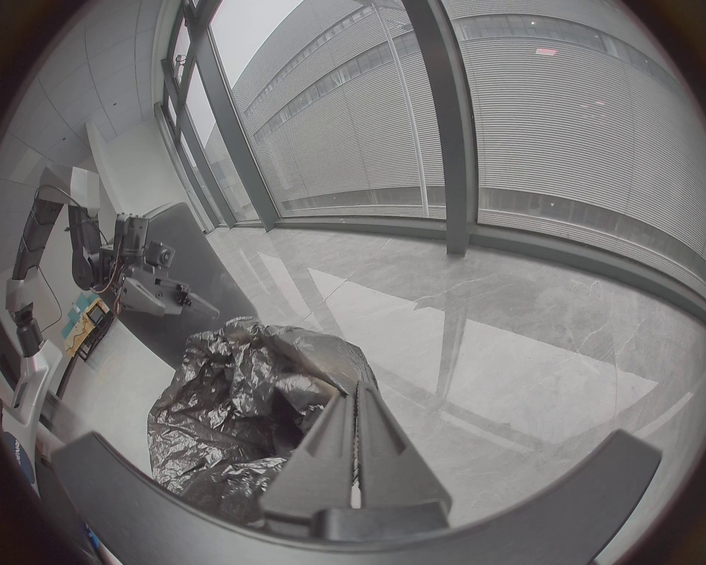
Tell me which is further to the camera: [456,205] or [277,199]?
[277,199]

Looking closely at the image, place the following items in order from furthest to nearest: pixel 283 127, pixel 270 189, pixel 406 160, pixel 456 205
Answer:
pixel 270 189, pixel 283 127, pixel 406 160, pixel 456 205

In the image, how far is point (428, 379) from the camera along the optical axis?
1.073 ft

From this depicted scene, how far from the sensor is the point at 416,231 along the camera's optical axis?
2.413 ft

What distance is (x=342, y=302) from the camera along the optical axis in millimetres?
574

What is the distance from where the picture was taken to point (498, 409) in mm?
240

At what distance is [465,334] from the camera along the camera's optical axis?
0.37 metres

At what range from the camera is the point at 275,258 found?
101.7 cm

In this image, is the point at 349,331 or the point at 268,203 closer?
the point at 349,331

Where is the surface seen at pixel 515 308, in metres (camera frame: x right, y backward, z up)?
(0.389, -0.366, -0.057)

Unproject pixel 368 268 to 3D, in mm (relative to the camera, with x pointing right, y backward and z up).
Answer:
(58, -672, 56)

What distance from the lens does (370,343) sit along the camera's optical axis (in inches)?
17.02

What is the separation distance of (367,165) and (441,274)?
0.57 metres

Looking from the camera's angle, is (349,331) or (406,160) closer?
(349,331)

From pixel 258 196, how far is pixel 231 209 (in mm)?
1266

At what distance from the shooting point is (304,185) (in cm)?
108.3

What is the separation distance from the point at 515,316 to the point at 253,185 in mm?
1729

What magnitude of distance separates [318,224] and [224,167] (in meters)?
1.61

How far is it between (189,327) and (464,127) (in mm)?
823

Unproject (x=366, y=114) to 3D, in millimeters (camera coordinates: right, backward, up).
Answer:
(56, -581, 651)

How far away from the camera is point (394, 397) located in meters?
0.32

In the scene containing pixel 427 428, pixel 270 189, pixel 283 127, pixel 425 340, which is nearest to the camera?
pixel 427 428

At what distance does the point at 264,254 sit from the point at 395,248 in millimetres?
810
